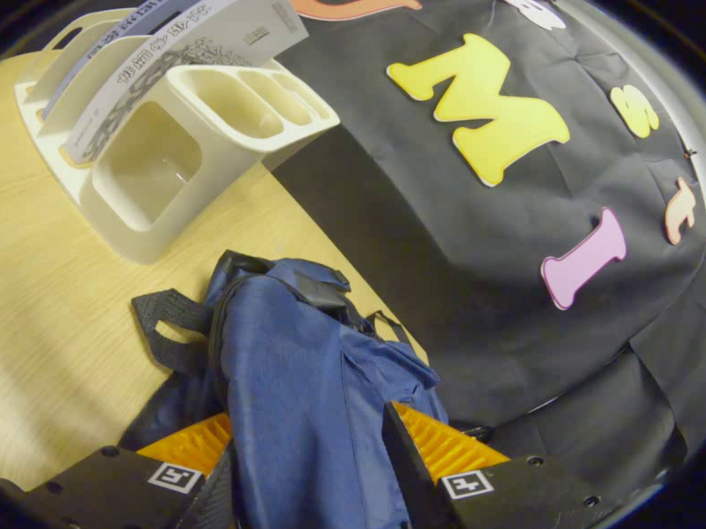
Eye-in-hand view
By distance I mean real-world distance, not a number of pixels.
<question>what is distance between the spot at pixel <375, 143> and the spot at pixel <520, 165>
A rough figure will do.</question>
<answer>31 cm</answer>
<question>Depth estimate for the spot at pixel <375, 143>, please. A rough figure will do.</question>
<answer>54 cm</answer>
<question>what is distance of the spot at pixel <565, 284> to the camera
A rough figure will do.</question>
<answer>56 cm</answer>
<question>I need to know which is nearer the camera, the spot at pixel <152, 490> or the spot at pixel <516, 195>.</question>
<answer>the spot at pixel <152, 490></answer>
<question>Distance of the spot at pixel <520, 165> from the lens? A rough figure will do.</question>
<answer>53 cm</answer>
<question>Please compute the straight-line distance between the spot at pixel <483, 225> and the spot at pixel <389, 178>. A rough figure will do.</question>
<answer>22 cm</answer>
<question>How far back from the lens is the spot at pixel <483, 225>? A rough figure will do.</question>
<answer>57 cm</answer>
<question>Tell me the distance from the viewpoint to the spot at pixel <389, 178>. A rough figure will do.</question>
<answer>56 cm</answer>
